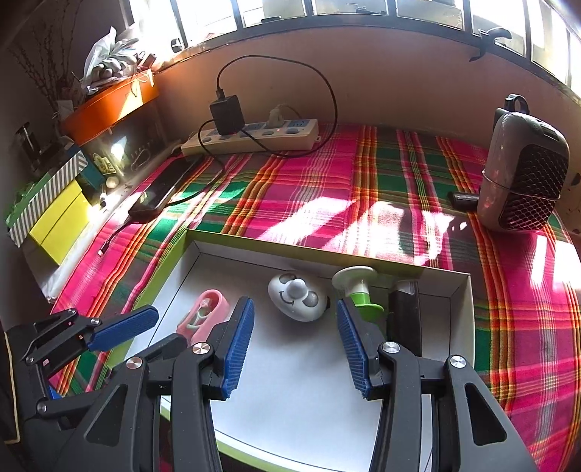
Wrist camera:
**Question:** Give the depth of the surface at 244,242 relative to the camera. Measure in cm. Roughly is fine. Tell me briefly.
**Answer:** Seen from the camera, the surface at 244,242 lies at a depth of 19 cm.

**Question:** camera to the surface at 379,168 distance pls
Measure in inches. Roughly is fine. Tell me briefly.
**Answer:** From the viewpoint of this photo, the surface at 379,168 is 11 in away.

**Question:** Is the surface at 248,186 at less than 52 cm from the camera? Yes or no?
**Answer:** Yes

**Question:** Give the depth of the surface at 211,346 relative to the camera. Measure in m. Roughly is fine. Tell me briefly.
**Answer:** In this image, the depth of the surface at 211,346 is roughly 0.08 m.

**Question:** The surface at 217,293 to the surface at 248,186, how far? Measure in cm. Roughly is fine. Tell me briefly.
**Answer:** Measured point to point, the surface at 217,293 and the surface at 248,186 are 16 cm apart.

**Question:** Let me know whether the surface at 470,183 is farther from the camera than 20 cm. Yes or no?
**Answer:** Yes

